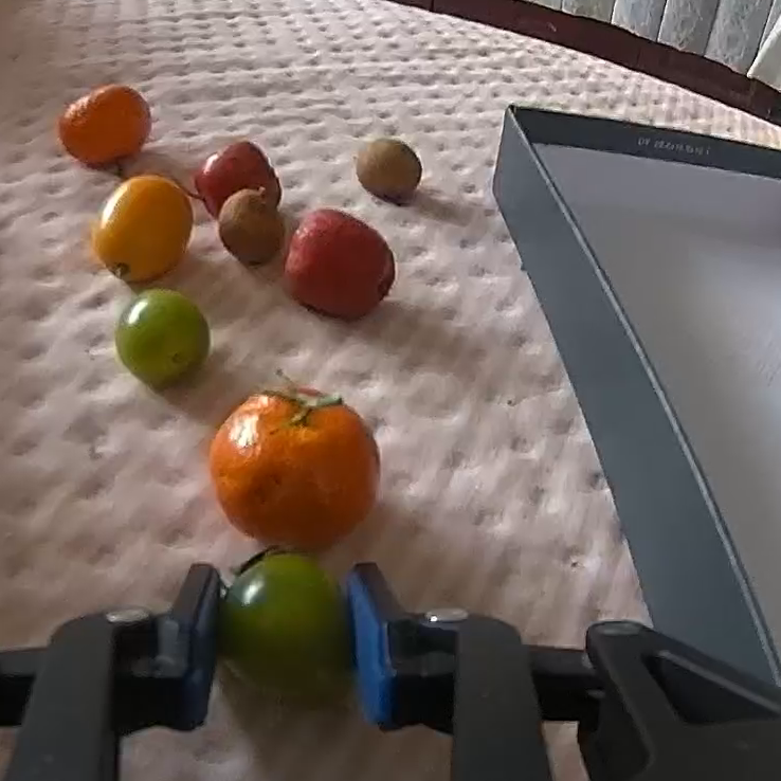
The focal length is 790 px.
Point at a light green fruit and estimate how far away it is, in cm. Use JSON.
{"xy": [162, 335], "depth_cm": 21.6}
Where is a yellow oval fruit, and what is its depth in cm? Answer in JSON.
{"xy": [144, 228], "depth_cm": 25.0}
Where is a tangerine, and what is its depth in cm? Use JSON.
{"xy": [293, 468], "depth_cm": 17.1}
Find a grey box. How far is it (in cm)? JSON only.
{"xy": [579, 341], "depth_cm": 22.6}
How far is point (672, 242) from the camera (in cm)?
30.2
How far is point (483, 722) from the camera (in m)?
0.071
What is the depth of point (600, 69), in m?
0.468
